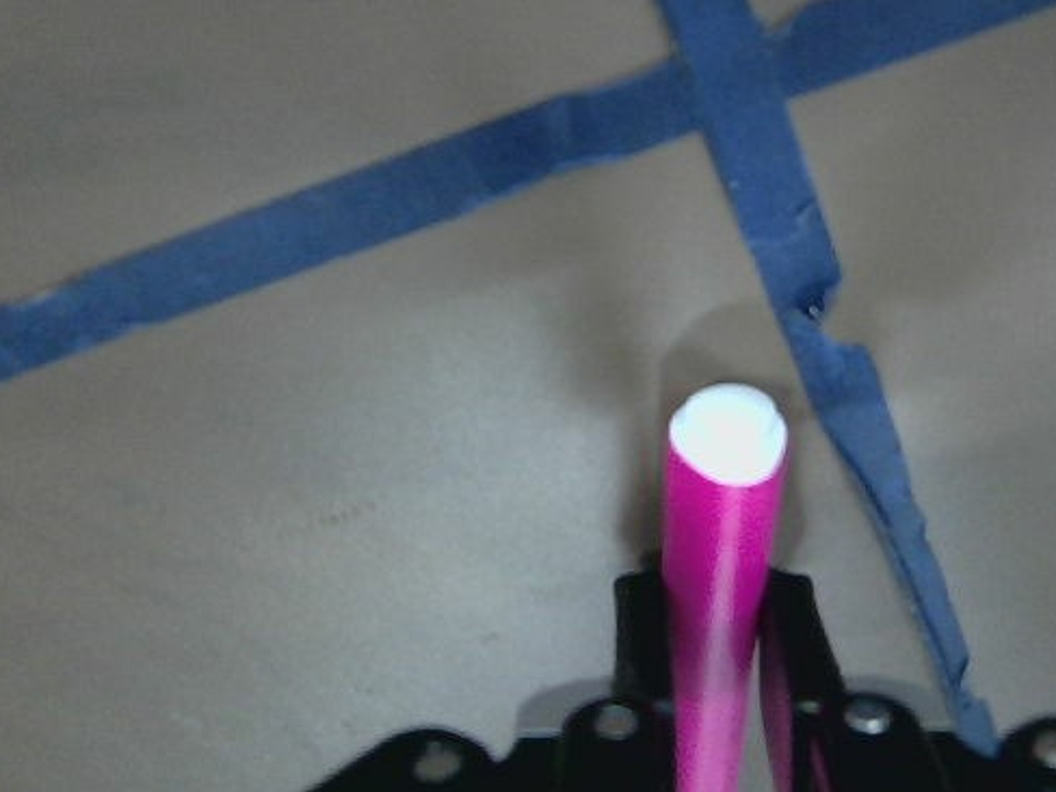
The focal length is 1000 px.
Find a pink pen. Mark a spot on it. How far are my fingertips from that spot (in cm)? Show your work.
Where the fingertips would meet: at (714, 646), depth ≈ 16.0 cm
Pink pen: at (728, 438), depth ≈ 12.9 cm
Forward = object depth - fingertip depth = 12.9 - 16.0 = -3.1 cm
Right of the fingertips ≈ 0.0 cm
Down from the fingertips ≈ -3.8 cm
Distance = √(forward² + right² + down²) = √((-3.1)² + 0.0² + (-3.8)²) = 4.9 cm
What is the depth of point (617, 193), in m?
0.119
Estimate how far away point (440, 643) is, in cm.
16.6
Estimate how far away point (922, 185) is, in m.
0.120
